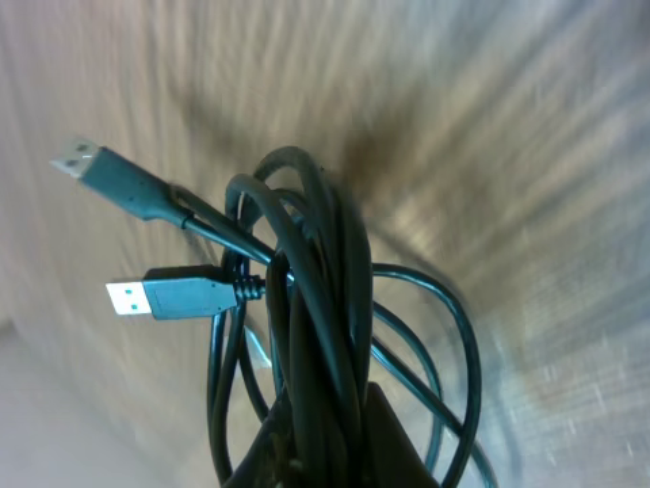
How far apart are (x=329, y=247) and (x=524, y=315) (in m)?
0.083

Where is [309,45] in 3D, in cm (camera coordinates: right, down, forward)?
(-0.4, -5.9, 13.0)

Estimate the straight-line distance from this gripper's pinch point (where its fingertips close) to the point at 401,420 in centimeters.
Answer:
13.5

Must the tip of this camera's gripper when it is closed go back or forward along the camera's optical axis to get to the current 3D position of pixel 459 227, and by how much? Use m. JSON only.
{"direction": "forward", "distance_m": 0.040}

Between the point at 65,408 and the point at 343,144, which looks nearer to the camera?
the point at 343,144

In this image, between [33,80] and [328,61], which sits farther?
[33,80]

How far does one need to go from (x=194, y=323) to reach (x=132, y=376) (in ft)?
0.789

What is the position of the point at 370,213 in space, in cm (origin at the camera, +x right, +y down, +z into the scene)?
(1.6, -1.1, 15.4)

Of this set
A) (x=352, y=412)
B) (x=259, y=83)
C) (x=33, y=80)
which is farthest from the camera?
(x=33, y=80)

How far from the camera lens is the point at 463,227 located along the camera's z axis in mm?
134

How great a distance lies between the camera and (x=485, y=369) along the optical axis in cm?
16.4

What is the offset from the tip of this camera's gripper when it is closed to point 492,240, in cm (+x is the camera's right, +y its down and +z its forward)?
(4.6, -3.5, 3.7)

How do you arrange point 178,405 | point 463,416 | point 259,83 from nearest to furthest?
1. point 259,83
2. point 463,416
3. point 178,405

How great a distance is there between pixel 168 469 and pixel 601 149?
2.547 ft

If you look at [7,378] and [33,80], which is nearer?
[33,80]

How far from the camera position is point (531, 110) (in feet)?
0.343

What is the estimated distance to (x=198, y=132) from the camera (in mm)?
184

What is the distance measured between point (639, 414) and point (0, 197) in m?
0.470

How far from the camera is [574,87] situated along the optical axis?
0.316ft

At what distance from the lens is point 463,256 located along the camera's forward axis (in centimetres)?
14.1

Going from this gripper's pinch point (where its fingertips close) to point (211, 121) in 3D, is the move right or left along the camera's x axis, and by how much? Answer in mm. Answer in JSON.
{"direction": "left", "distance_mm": 49}

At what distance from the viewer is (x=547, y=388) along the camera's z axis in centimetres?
15.1

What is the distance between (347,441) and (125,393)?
22.38 inches

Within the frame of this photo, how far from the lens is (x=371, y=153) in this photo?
139mm

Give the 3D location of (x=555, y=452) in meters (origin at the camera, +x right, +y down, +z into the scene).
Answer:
(0.091, 0.082, 0.167)

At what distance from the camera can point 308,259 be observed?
0.289ft

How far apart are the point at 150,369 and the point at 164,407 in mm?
77
